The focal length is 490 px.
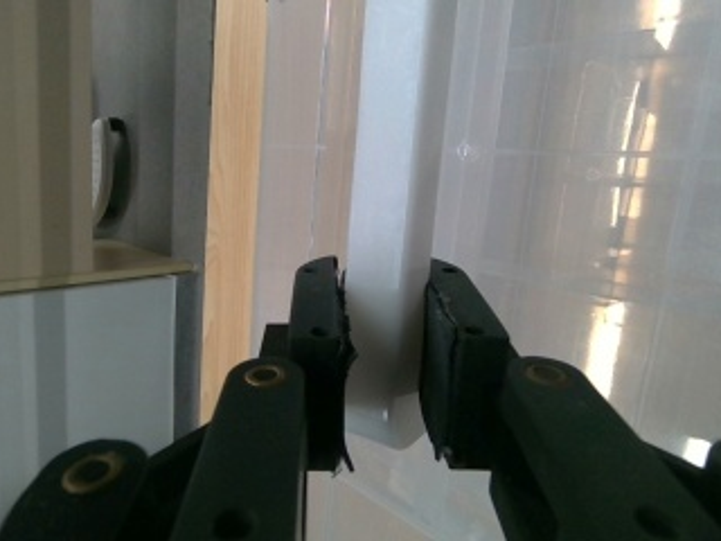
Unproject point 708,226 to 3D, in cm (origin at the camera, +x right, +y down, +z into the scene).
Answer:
(17.0, -2.2, 25.1)

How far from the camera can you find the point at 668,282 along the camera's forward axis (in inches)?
10.36

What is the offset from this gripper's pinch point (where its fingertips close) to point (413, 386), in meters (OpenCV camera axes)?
(0.010, 0.017, -0.012)

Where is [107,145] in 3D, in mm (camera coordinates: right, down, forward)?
(-933, -461, 1727)

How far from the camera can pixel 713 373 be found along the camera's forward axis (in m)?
0.255

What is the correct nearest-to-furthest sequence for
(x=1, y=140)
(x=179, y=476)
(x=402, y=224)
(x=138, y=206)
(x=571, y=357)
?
(x=179, y=476), (x=402, y=224), (x=571, y=357), (x=1, y=140), (x=138, y=206)

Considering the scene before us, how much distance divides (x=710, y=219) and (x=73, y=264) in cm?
141.5

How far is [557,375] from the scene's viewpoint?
7.6 cm

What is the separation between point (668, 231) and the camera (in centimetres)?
26.1

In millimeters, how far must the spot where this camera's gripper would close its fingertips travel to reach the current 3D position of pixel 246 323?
385

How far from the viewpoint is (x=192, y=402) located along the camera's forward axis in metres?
1.625

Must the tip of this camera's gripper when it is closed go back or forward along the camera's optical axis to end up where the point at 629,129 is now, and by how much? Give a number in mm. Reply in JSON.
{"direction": "forward", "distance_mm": 152}

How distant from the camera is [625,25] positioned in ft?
0.862

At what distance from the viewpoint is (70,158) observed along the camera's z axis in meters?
1.240

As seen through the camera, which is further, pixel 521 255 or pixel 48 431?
pixel 48 431

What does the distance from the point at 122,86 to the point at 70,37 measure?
1.854 ft

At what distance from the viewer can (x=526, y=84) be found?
0.296 meters

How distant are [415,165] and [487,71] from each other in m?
0.251

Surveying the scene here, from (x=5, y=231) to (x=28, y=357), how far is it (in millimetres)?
331

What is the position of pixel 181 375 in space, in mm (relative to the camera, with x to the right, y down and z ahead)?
(-595, 347, 1580)

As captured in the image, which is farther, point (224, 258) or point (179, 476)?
point (224, 258)

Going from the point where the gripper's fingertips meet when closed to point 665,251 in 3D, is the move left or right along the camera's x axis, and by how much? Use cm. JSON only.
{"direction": "right", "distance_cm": 15.5}

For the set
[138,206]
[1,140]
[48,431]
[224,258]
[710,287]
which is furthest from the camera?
[138,206]

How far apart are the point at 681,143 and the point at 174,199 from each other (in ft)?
5.146

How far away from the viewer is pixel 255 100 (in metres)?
0.447

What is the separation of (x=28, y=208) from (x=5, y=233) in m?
0.081

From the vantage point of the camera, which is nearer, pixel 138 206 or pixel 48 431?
pixel 48 431
